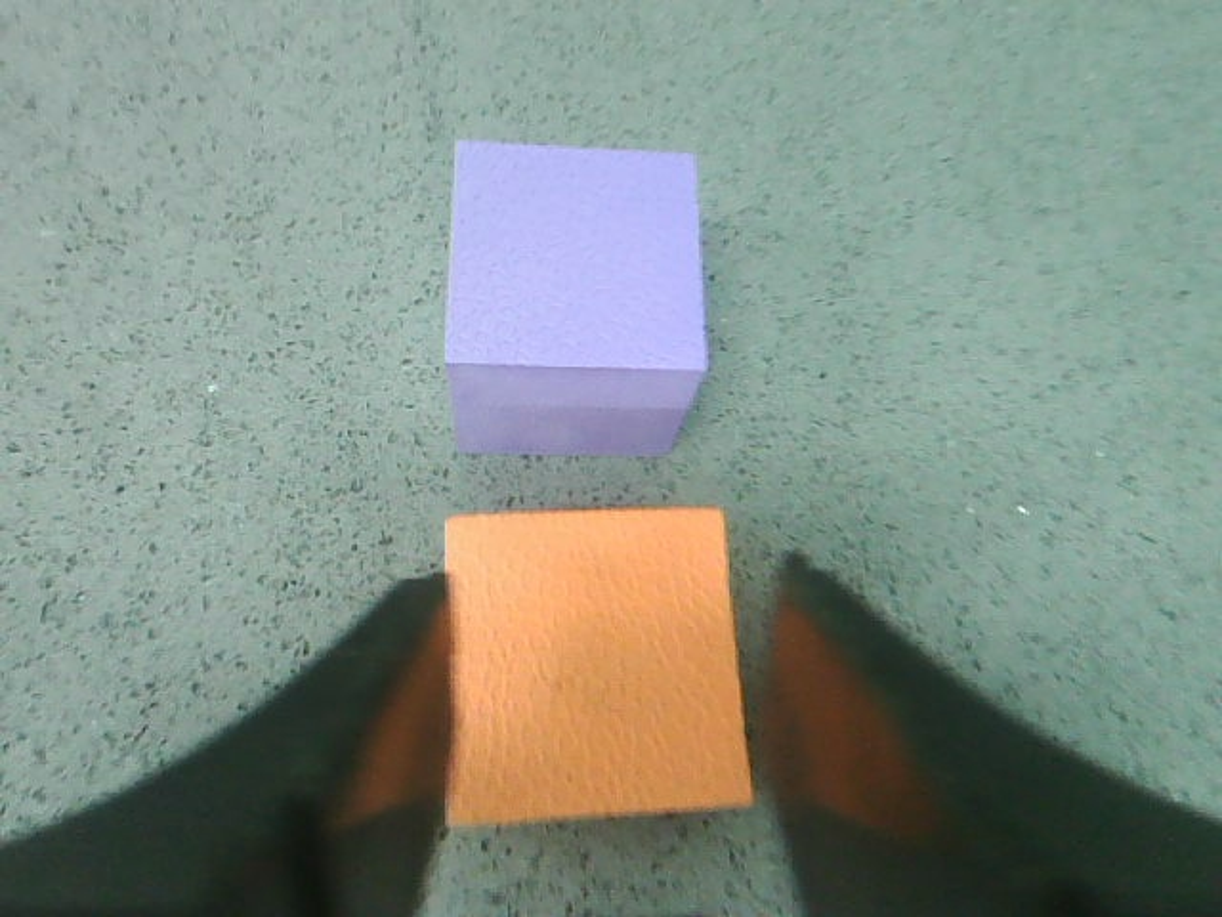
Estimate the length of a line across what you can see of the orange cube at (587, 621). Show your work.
Physical size ≈ 5.7 cm
Opposite edges: (580, 510), (600, 815)
Apparent size = √((600 - 580)² + (815 - 510)²) = 306 px
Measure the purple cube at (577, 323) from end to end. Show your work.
Physical size ≈ 7.8 cm
Opposite edges: (577, 149), (577, 453)
Apparent size = 453 - 149 = 304 px
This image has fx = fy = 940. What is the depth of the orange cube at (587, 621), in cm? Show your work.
Depth = focal length · physical size / apparent size = 940 · 5.7 / 306 = 17.5 cm
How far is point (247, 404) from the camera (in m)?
0.254
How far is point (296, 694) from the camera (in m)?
0.084
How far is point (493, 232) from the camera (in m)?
0.212
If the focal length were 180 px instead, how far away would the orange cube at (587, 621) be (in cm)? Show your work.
Depth = focal length · physical size / apparent size = 180 · 5.7 / 306 = 3.4 cm
